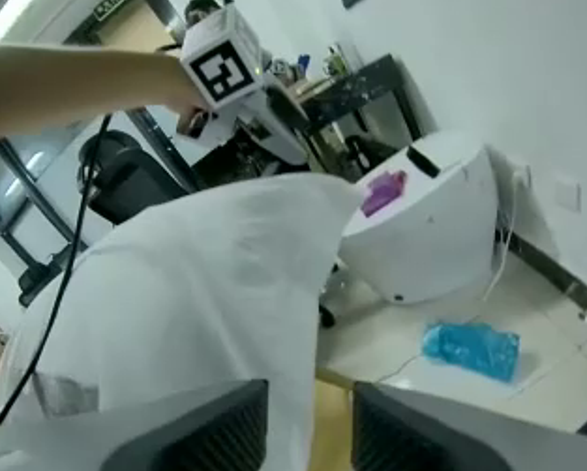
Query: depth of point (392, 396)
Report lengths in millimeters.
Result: 89 millimeters
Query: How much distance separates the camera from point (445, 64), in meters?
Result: 0.801 meters
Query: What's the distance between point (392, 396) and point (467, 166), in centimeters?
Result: 86.8 centimeters
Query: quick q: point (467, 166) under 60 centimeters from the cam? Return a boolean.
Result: False
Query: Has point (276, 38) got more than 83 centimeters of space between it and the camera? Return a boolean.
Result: True
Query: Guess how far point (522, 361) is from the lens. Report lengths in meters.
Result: 0.672 meters
